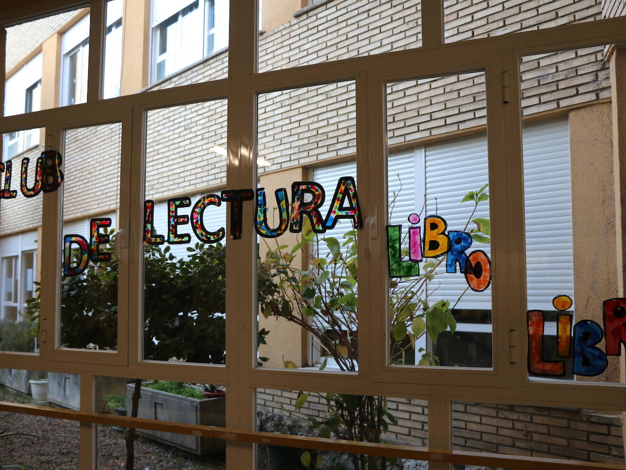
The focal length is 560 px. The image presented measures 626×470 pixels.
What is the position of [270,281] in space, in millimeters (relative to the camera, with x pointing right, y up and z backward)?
(-216, -240, -2885)

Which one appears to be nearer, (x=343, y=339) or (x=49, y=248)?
(x=343, y=339)

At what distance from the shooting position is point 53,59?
12.0 ft

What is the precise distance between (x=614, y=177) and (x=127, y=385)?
106 inches

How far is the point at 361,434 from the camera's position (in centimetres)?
264

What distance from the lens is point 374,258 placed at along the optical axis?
8.58 feet

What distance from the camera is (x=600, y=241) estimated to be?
7.49 ft

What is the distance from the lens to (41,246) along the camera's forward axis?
3490 mm

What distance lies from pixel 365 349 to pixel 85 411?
5.82ft

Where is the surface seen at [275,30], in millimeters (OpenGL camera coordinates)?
(-198, 1085, -2983)

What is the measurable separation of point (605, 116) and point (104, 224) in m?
2.66

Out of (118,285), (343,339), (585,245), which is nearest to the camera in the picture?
(585,245)

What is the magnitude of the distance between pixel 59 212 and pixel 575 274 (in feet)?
9.49

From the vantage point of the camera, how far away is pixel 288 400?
2.79 m

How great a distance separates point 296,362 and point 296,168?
3.18ft

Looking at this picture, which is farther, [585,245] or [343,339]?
[343,339]

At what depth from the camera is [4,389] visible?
3590 mm

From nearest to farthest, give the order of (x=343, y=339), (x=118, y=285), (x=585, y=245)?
1. (x=585, y=245)
2. (x=343, y=339)
3. (x=118, y=285)

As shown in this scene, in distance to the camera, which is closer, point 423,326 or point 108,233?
point 423,326

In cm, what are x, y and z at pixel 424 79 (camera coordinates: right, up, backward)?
(52, 72, -263)

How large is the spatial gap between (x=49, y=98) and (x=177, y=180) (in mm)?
1200

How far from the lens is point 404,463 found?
255 cm

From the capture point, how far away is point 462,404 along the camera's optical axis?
2.46m
